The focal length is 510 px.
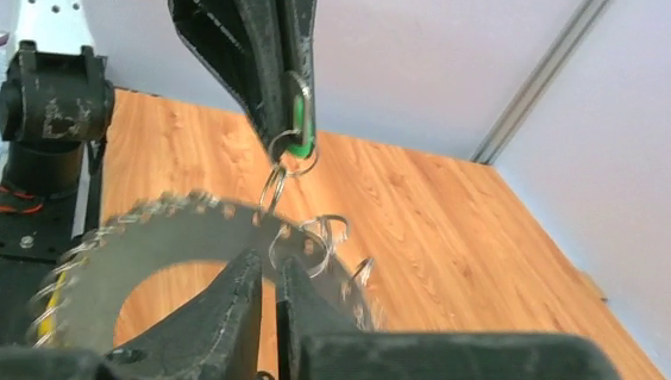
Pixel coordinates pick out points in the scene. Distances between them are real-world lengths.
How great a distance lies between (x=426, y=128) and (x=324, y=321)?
0.90 meters

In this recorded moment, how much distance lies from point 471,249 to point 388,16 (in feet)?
1.23

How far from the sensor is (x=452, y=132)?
3.263 ft

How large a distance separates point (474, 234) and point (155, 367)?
2.456 ft

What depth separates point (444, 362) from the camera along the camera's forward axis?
0.111 ft

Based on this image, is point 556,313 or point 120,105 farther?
point 556,313

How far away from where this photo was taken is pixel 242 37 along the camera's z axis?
0.19 meters

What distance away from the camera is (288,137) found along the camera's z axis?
184 millimetres

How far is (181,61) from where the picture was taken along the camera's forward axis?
2.478 ft

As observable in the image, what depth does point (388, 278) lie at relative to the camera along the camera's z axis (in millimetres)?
610

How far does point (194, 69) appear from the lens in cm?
76.8

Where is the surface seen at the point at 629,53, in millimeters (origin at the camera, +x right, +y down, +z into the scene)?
(451, -211, 829)

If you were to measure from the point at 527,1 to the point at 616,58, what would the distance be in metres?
0.17

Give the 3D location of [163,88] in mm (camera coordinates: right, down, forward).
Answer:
(-267, -157, 773)

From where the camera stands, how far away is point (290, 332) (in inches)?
3.29

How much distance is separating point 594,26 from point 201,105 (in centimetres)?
66.3

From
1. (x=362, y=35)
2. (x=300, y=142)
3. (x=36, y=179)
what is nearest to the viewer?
(x=300, y=142)

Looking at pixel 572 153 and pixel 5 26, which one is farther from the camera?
pixel 572 153

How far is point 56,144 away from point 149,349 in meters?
0.42

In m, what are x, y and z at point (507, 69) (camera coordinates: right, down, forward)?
(0.301, -0.212, 0.934)

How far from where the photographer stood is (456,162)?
3.121ft

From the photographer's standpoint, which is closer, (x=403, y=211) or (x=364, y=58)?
(x=403, y=211)

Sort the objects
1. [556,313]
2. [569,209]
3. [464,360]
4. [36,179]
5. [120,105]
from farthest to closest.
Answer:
1. [569,209]
2. [556,313]
3. [120,105]
4. [36,179]
5. [464,360]
